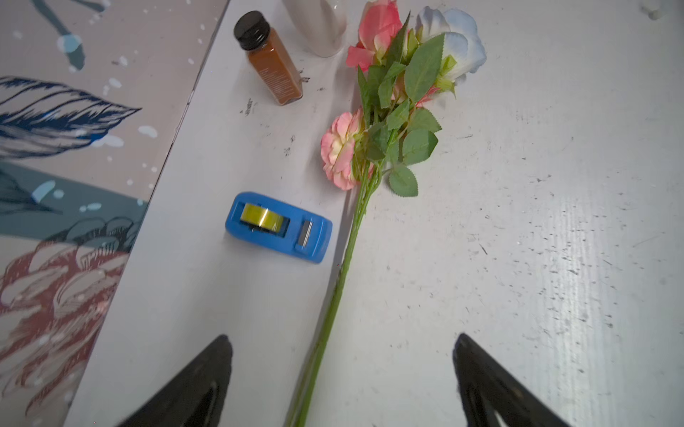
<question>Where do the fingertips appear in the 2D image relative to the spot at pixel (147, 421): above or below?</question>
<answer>above</answer>
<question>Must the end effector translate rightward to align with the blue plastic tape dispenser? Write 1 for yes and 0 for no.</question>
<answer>0</answer>
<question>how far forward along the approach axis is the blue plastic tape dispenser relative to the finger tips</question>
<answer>~16.4 cm</answer>
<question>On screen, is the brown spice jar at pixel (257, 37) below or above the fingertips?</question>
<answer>above</answer>
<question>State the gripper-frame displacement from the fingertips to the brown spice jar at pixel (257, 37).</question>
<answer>left: 9.8 cm, up: 12.9 cm and forward: 27.8 cm</answer>
